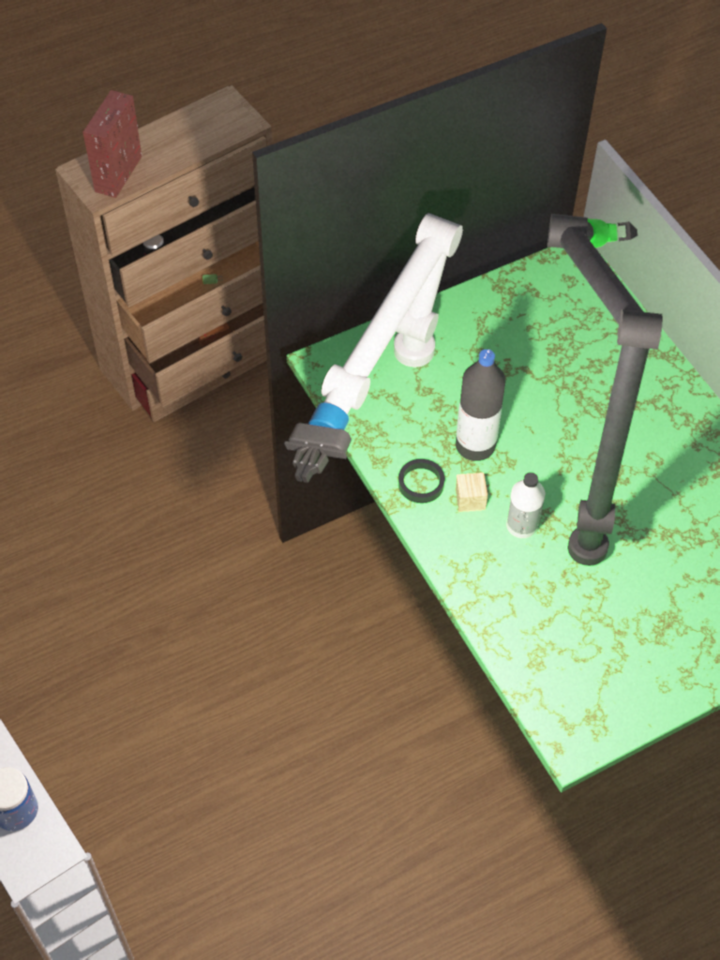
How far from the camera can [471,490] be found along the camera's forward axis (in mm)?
3101

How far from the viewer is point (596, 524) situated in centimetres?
295.7

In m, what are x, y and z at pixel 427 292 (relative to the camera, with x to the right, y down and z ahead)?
(0.144, -0.400, 3.217)

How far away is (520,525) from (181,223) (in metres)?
1.567

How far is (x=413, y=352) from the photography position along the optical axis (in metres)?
3.325

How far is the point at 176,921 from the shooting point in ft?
11.795

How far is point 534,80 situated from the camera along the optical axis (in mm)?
3168

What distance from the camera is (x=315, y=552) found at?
4156 millimetres

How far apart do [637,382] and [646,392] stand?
2.213 feet

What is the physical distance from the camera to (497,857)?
3.688m

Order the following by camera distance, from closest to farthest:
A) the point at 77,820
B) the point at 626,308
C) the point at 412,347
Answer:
the point at 626,308 < the point at 412,347 < the point at 77,820

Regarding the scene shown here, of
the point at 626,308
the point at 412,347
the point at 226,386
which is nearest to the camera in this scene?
the point at 626,308

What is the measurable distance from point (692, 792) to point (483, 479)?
1185mm

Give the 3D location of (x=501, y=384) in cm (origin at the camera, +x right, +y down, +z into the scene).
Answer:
(28.3, -19.1, 301.9)

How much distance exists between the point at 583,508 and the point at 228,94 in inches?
65.41

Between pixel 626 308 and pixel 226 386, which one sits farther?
pixel 226 386

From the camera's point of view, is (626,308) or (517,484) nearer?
(626,308)

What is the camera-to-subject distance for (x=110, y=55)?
17.211ft

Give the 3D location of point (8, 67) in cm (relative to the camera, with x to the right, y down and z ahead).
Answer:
(-121.7, -143.2, 521.0)

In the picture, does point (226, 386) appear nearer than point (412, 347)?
No

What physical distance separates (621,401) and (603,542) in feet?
1.496

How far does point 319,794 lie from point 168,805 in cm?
37.8

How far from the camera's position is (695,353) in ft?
10.901
